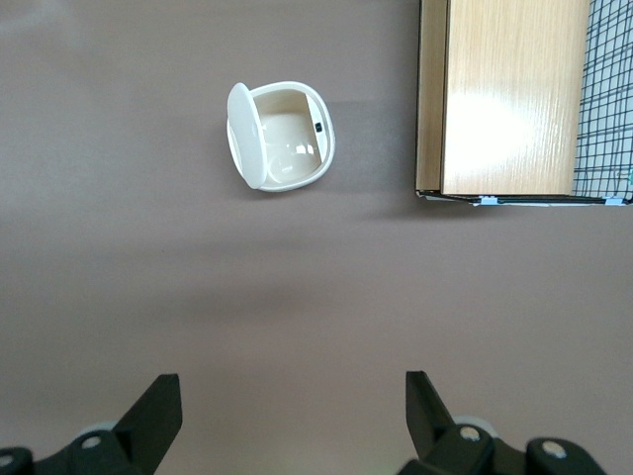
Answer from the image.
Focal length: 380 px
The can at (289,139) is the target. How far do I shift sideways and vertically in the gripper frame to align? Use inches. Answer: left by 1.5in, up by 5.7in
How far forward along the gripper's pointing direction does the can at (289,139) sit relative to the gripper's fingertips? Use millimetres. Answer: 420mm
